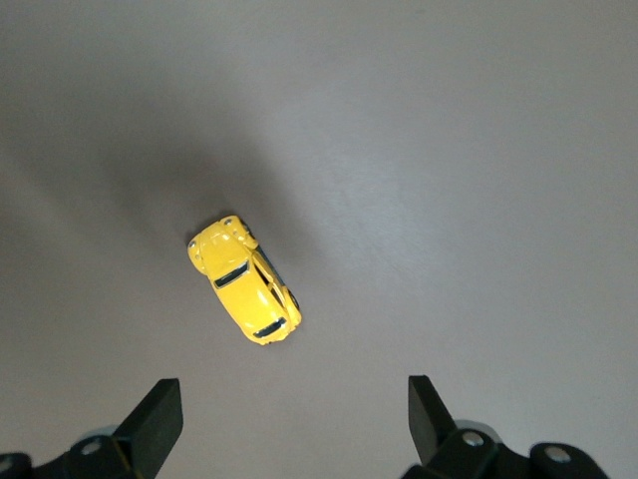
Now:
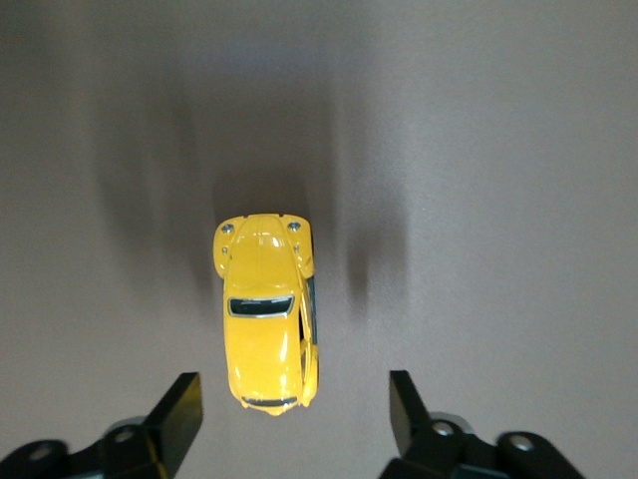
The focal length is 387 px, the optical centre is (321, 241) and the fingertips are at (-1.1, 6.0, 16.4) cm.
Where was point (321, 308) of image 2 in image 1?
[276, 263]
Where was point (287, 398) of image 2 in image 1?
[279, 319]
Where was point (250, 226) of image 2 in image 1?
[204, 236]
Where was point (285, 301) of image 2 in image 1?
[244, 265]
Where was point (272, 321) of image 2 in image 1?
[243, 279]
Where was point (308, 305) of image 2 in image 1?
[263, 263]
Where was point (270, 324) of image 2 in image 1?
[243, 282]
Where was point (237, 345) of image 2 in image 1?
[232, 304]
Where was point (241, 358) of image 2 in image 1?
[239, 311]
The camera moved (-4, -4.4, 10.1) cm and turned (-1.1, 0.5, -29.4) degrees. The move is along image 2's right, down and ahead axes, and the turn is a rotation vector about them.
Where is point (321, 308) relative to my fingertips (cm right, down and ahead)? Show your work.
Same point in image 1: (276, 263)
Lens distortion: small
With the camera's turn undone = (276, 263) rotated by (1.1, -0.5, 29.4) degrees = (270, 230)
Parallax in y = 230 − 308 = -78 px
Pixels from centre = 230 − 241 = -11 px
Depth = (focal length × move down − pixels from centre × move ahead) / parallax = (387 × (-4.4) − (-11) × 10.1) / (-78) = (-1702.8 − (-111.1)) / (-78) = -1591.7 / (-78) = 20.4 cm
Right of the camera = (x − centre x) × depth / focal length = (321 − 321) × 20.4 / 387 = 0.0 cm
Down from the camera = (y − centre y) × depth / focal length = (308 − 241) × 20.4 / 387 = 3.5 cm
From the fingertips = (right, down, depth) − fingertips = (0.0, 3.5, 20.4) − (-1.1, 6.0, 16.4) = (1.1, -2.5, 4.0) cm
Between the fingers? no
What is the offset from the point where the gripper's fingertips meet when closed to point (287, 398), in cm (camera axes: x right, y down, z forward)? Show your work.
Same point in image 1: (279, 319)
Lens distortion: small
With the camera's turn undone = (279, 319) rotated by (1.1, -0.5, 29.4) degrees = (245, 280)
Parallax in y = 280 − 398 = -118 px
Pixels from centre = 280 − 241 = 39 px
Depth = (focal length × move down − pixels from centre × move ahead) / parallax = (387 × (-4.4) − 39 × 10.1) / (-118) = (-1702.8 − 393.9) / (-118) = -2096.7 / (-118) = 17.8 cm
Right of the camera = (x − centre x) × depth / focal length = (287 − 321) × 17.8 / 387 = -1.6 cm
Down from the camera = (y − centre y) × depth / focal length = (398 − 241) × 17.8 / 387 = 7.2 cm
From the fingertips = (right, down, depth) − fingertips = (-1.6, 7.2, 17.8) − (-1.1, 6.0, 16.4) = (-0.5, 1.2, 1.4) cm
Between the fingers? maybe
